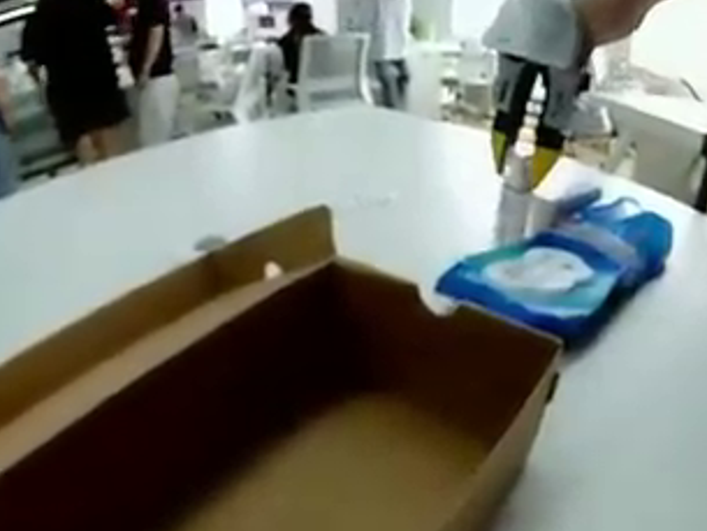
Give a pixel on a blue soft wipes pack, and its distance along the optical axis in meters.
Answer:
(552, 265), 0.413 meters

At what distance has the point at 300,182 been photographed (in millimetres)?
716

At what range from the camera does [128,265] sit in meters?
0.51

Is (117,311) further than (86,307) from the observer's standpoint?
No

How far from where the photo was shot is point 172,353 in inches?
9.08

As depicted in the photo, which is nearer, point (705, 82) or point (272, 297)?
point (272, 297)

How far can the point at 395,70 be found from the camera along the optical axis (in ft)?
12.03

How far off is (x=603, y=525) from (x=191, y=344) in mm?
252

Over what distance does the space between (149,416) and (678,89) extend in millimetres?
4884

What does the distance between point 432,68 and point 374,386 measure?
4.49 meters

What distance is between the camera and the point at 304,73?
2941 mm

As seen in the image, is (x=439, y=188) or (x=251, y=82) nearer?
(x=439, y=188)

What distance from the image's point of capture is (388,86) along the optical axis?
3689 millimetres

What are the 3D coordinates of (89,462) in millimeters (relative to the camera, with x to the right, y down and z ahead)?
(-130, 90, 200)

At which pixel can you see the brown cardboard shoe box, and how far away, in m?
(270, 457), 0.275 m

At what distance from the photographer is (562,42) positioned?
35.1 centimetres

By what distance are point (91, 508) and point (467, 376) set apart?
22.2cm

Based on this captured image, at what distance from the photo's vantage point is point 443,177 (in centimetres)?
73.7

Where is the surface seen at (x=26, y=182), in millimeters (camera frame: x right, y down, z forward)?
(-2025, -622, 2567)
